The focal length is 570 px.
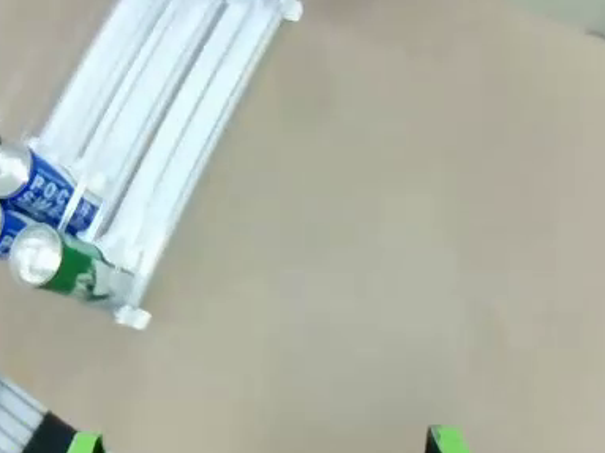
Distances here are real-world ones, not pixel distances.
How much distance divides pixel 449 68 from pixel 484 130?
0.242 ft

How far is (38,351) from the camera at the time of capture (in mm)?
567

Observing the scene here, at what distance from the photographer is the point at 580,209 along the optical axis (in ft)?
1.63

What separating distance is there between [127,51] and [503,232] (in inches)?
17.87

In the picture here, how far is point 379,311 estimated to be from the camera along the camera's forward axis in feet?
1.67

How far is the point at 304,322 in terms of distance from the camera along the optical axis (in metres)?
0.52

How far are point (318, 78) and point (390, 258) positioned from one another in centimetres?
19.9

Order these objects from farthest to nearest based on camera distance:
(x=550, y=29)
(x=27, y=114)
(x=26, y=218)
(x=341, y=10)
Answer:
(x=27, y=114), (x=341, y=10), (x=550, y=29), (x=26, y=218)

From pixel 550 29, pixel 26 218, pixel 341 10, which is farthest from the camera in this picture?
pixel 341 10

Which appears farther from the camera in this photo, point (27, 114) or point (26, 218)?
point (27, 114)

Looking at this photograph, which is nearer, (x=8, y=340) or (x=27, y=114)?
(x=8, y=340)

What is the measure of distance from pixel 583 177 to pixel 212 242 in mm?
363

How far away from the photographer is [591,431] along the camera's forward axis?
0.45 metres

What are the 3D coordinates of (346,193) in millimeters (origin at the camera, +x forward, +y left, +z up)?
(542, -42, 31)

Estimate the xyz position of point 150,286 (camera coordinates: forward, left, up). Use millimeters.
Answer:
(558, 151, -59)

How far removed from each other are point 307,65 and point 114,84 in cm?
22.1

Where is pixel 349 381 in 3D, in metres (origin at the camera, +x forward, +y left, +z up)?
(0.499, -0.043, -0.137)

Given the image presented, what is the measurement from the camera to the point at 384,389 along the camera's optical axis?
491 millimetres

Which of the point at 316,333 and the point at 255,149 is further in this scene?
the point at 255,149

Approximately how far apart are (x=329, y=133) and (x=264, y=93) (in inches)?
3.26

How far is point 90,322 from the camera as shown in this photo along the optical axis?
0.56 metres

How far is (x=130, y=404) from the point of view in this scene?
20.95 inches

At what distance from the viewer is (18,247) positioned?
436 millimetres
